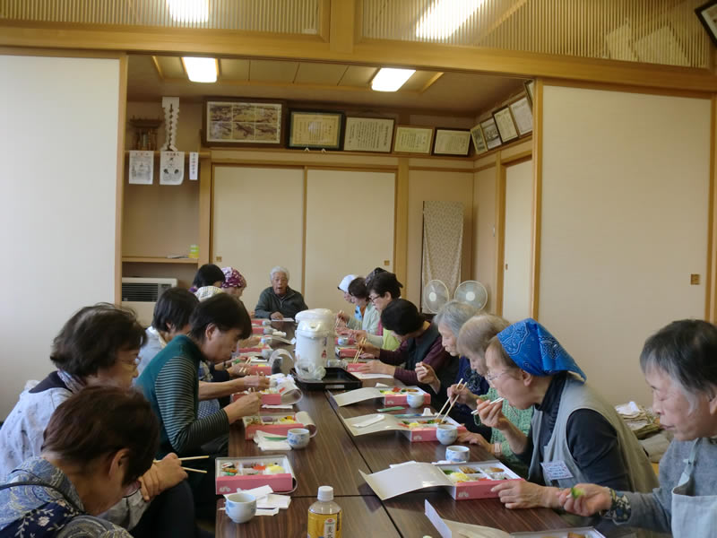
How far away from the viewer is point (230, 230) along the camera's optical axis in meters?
6.77

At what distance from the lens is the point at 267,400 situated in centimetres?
243

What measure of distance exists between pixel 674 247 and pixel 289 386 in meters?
3.43

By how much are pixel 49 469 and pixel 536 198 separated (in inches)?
152

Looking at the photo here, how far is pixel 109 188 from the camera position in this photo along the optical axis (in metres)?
3.96

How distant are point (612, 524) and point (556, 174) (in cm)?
324

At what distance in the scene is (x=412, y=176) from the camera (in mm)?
7129

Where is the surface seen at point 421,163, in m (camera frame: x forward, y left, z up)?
(7.13, -0.74, 1.24)

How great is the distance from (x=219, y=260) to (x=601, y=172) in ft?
13.4

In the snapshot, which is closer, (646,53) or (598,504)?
(598,504)

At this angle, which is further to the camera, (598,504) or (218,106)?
(218,106)

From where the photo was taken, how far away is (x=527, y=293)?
589cm

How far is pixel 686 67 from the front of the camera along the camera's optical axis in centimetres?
452

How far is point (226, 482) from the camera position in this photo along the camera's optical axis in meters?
1.55

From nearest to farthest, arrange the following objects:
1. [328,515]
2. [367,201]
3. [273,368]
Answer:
[328,515]
[273,368]
[367,201]

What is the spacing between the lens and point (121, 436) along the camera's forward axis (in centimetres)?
113

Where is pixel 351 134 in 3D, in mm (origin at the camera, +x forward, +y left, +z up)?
(6836, 76, 1517)

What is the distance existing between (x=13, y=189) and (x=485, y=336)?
10.7 ft

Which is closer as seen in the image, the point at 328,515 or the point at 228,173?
the point at 328,515

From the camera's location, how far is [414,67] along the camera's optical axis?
410cm

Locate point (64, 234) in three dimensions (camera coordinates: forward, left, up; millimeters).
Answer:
(3916, 1891, 222)

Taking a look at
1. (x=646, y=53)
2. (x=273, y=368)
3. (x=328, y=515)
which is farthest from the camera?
(x=646, y=53)

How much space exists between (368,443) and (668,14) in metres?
4.13
